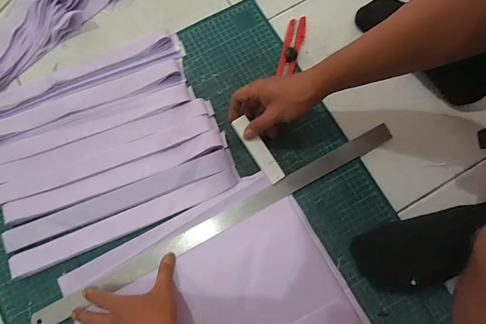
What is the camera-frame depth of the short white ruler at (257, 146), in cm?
46.9
